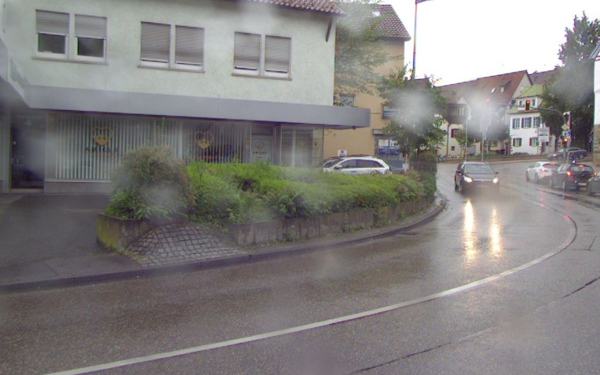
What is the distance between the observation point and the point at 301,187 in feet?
39.0

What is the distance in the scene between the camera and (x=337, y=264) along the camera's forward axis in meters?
12.7

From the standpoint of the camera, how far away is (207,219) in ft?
33.1

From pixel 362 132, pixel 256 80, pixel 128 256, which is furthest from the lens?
pixel 362 132

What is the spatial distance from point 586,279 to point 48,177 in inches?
612

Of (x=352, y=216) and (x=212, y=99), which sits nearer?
(x=352, y=216)

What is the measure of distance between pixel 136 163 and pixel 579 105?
74313mm

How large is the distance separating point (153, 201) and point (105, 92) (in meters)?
9.14

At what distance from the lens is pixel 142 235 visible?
911 centimetres

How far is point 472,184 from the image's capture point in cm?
2726

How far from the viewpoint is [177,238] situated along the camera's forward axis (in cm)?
927

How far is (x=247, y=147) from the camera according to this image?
65.2ft

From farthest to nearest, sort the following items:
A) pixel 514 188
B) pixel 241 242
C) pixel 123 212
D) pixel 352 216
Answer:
1. pixel 514 188
2. pixel 352 216
3. pixel 241 242
4. pixel 123 212

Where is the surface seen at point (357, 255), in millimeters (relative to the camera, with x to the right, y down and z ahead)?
(1372, 1573, 13412)

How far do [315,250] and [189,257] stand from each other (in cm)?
368

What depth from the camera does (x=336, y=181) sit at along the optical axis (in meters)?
13.4

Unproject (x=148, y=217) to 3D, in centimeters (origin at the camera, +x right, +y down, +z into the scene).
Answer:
(-258, 49, 931)

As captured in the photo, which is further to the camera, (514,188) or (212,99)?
(514,188)

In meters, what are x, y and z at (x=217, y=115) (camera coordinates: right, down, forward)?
(-2.93, -2.45, 19.37)

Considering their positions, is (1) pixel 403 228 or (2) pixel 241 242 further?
(1) pixel 403 228

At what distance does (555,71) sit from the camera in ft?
250

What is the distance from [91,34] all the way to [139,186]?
34.7ft

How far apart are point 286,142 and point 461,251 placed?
48.5 ft
